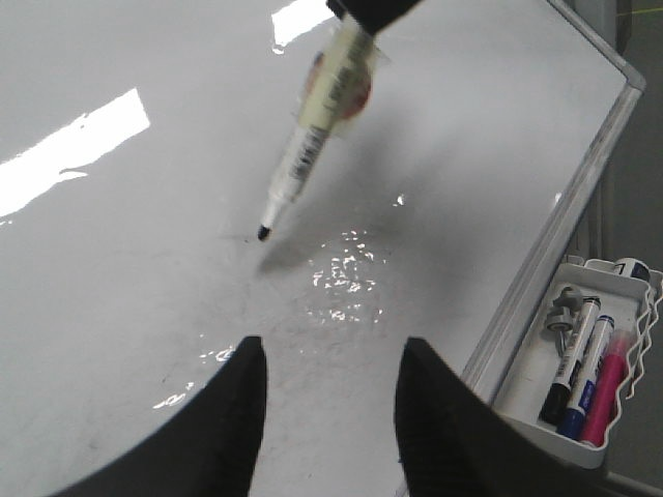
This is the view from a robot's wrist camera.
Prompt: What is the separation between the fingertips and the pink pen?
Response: Looks like 40.7 cm.

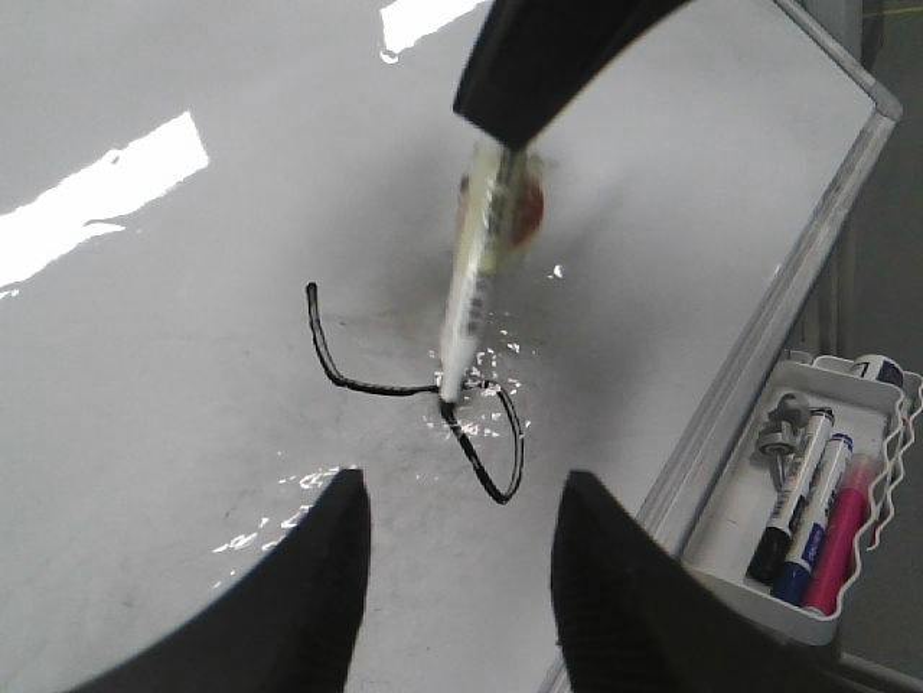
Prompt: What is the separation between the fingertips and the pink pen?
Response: Looks like 40.7 cm.

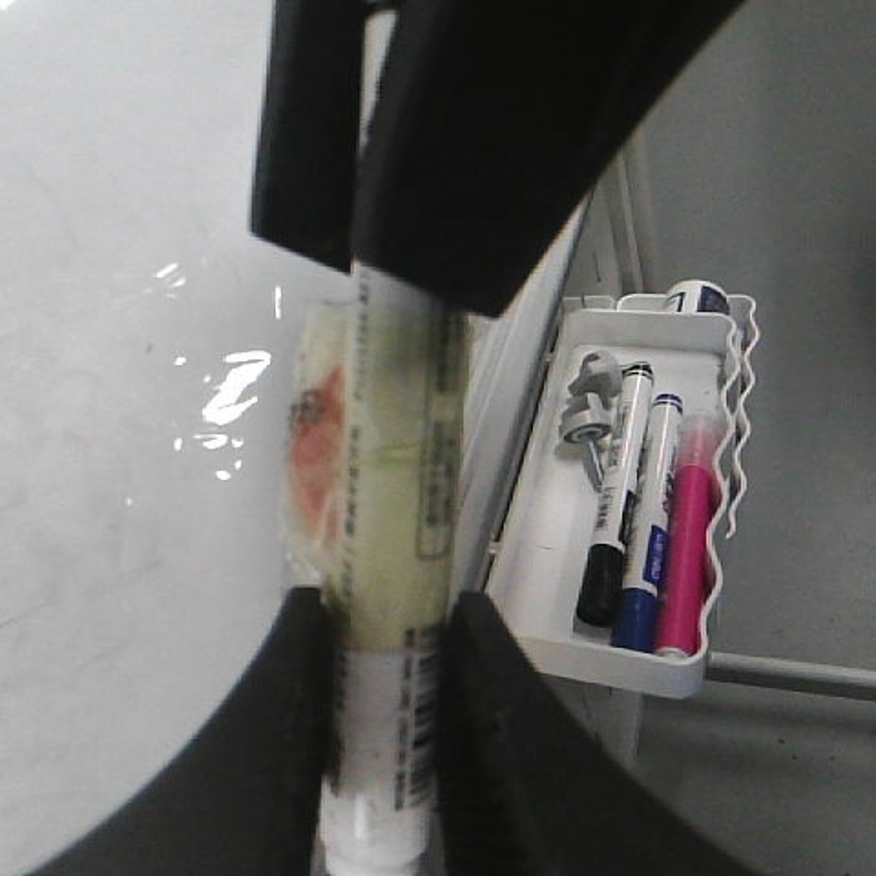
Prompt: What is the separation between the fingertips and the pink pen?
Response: Looks like 30.7 cm.

